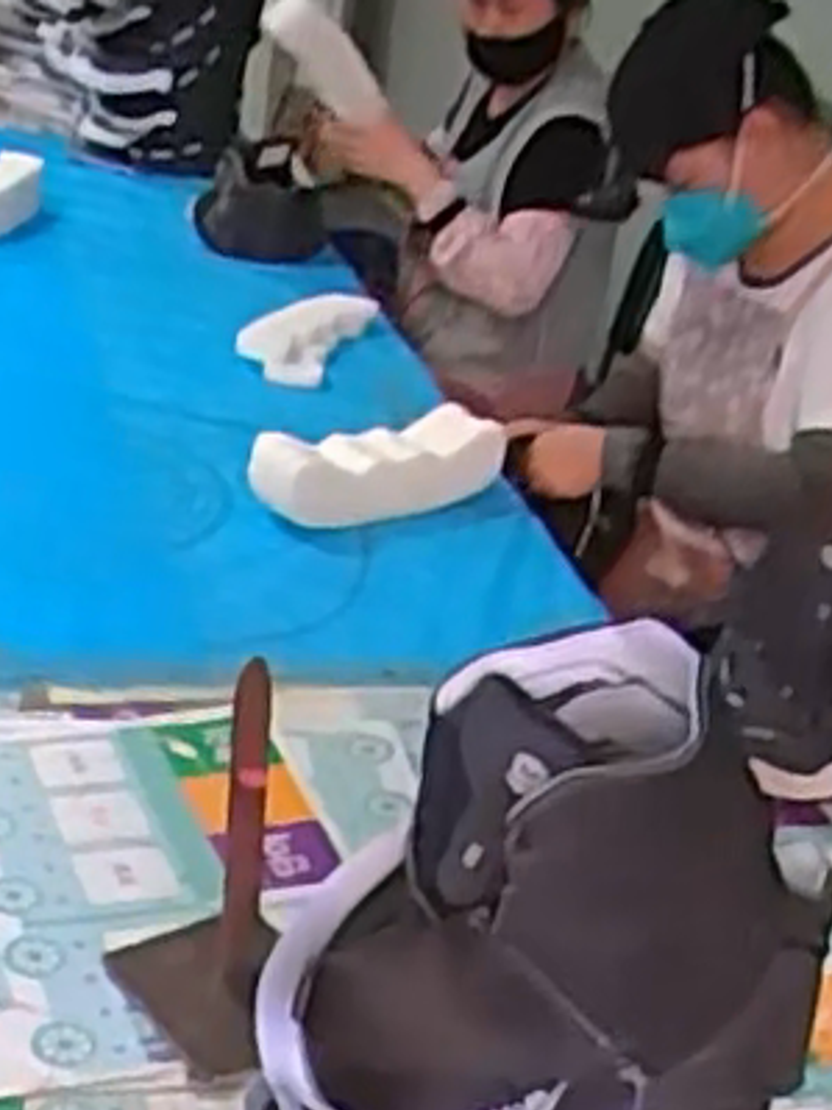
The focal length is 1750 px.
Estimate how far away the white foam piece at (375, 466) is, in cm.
182.9
